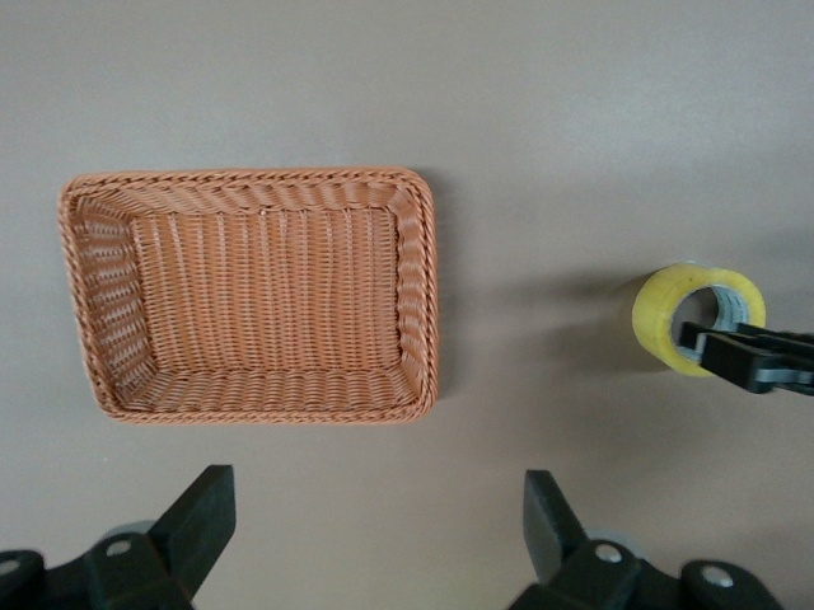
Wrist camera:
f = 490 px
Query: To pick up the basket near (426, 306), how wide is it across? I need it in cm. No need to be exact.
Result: ~24 centimeters.
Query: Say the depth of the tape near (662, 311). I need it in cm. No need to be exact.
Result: ~48 centimeters.
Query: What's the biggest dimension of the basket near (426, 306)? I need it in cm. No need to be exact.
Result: ~35 centimeters.
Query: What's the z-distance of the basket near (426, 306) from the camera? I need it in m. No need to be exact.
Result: ~0.47 meters.
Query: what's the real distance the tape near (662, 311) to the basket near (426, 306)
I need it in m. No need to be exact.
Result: ~0.23 meters.
